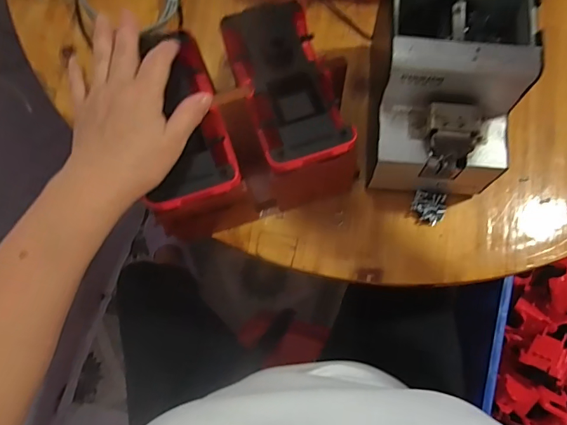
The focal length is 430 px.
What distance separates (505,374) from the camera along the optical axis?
0.791m

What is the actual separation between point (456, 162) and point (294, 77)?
169 mm

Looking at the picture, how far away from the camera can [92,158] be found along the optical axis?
32.4 centimetres

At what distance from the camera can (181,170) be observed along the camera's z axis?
1.199 feet

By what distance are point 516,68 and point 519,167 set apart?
15.3 cm

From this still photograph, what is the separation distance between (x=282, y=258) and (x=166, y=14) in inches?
12.33

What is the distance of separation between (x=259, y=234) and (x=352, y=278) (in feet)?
0.362

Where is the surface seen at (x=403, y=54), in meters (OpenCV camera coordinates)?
(0.097, -0.124, 0.345)

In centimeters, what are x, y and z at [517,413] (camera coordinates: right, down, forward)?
(47.6, 40.8, 77.9)

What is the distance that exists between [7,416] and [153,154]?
207 mm

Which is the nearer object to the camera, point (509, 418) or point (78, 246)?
point (78, 246)

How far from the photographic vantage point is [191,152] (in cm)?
37.3

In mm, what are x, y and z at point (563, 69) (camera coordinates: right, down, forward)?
(335, -170, 493)

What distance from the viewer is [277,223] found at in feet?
1.514

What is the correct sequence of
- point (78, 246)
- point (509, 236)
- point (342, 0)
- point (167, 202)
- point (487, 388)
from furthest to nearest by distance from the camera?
point (487, 388), point (342, 0), point (509, 236), point (167, 202), point (78, 246)

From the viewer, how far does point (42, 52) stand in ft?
1.766

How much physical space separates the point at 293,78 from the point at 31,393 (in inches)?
12.70

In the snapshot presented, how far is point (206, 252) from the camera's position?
4.098ft

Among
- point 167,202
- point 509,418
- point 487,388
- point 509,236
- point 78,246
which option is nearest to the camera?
point 78,246

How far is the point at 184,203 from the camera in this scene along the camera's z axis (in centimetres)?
36.8

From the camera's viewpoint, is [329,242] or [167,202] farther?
[329,242]

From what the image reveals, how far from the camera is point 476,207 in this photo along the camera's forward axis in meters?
0.457

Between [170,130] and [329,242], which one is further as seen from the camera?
[329,242]
